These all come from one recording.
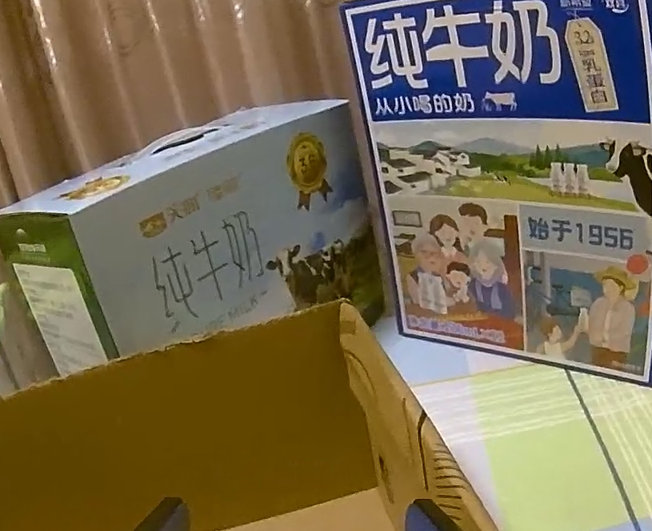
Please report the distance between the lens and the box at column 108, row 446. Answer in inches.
approximately 11.7 inches
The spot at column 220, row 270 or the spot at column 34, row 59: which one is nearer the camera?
the spot at column 220, row 270
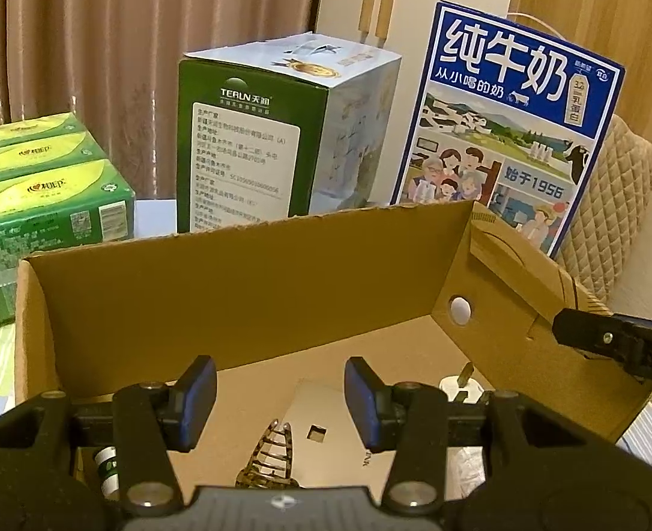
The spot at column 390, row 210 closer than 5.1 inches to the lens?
no
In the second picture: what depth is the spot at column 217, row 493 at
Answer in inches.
approximately 2.4 inches
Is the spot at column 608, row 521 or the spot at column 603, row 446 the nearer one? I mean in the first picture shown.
the spot at column 608, row 521
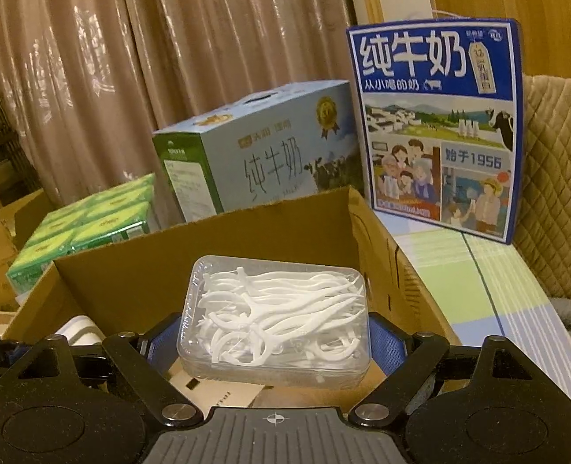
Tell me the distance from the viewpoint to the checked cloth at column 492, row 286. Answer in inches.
approximately 12.6 inches
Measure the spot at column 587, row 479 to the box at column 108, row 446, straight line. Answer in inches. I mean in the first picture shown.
approximately 11.0 inches
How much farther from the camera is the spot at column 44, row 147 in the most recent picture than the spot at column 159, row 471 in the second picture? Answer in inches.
53.5 inches
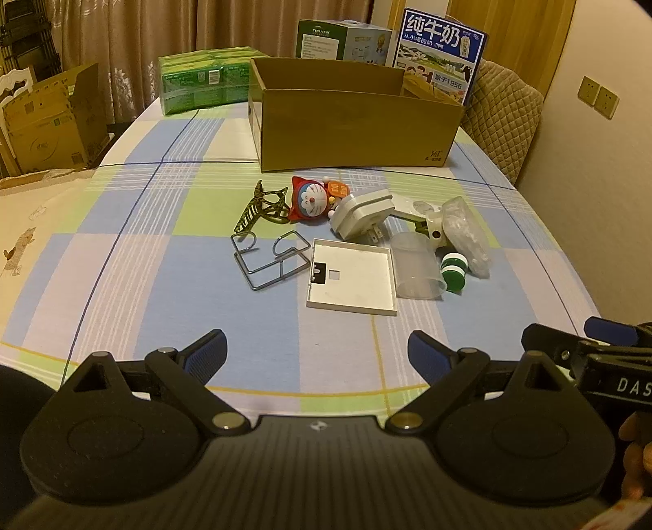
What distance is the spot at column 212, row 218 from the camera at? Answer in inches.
approximately 14.1 inches
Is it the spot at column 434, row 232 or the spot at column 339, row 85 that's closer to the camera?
the spot at column 434, row 232
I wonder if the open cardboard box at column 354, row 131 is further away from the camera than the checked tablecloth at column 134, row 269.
yes
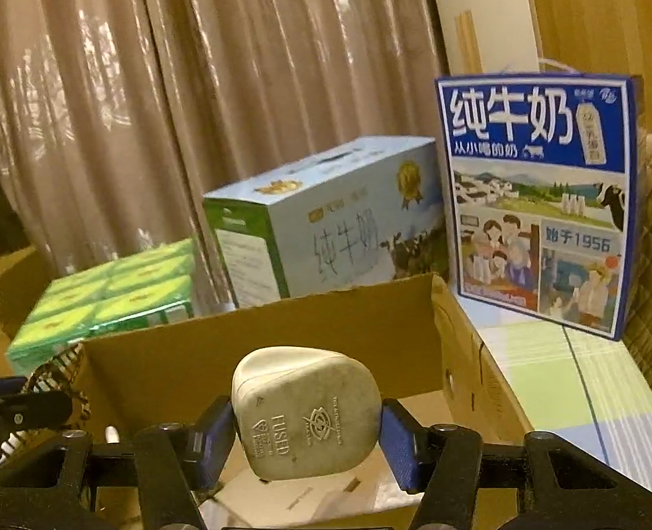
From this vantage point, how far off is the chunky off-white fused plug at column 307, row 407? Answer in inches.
approximately 4.7 inches
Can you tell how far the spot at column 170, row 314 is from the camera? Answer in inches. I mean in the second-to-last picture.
approximately 10.2 inches
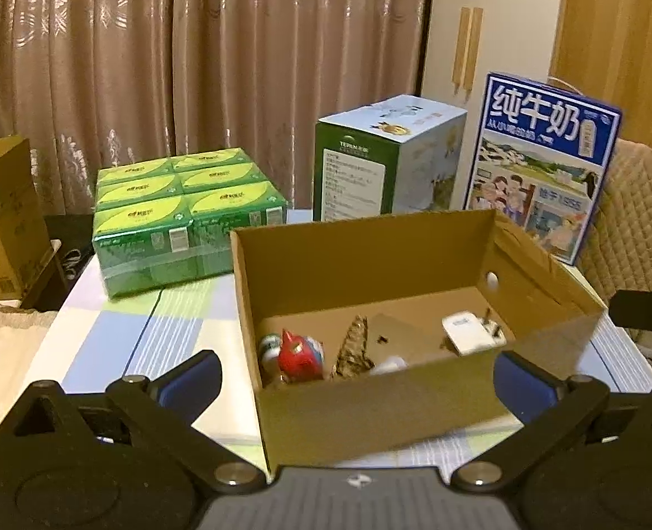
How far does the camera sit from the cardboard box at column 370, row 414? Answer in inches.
approximately 12.3 inches
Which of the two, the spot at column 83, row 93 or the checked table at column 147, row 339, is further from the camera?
the spot at column 83, row 93
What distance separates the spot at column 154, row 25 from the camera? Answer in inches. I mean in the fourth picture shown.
approximately 42.1 inches
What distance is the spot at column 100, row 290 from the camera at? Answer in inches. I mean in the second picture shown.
approximately 9.1 inches
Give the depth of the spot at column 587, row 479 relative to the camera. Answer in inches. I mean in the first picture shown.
approximately 12.6 inches
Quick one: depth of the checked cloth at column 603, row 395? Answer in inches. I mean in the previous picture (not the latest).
approximately 13.8 inches
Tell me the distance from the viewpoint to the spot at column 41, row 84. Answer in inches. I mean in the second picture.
approximately 39.1 inches
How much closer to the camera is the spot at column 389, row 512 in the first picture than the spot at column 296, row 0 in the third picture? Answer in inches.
28.3 inches
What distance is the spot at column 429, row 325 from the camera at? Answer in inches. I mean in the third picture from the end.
approximately 11.3 inches
